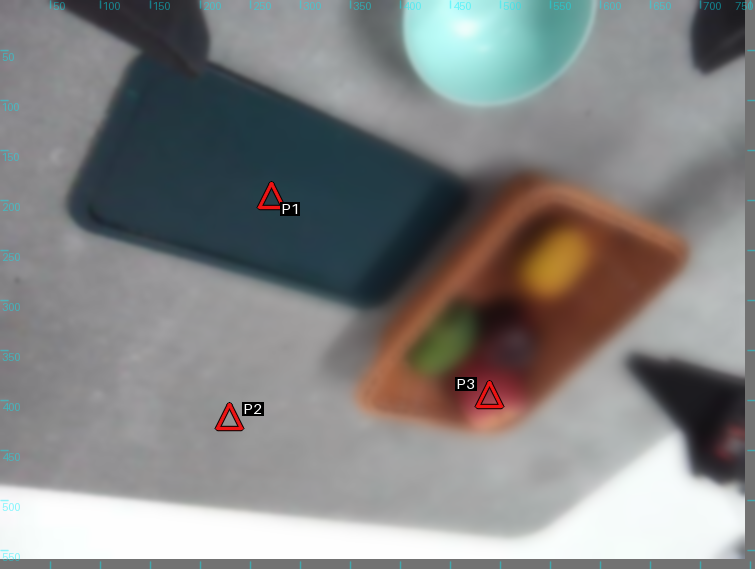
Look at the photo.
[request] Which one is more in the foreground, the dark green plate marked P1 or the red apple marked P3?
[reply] dark green plate
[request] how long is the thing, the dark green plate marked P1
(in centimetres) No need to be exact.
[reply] 27
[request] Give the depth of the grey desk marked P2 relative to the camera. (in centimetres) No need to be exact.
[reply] 66
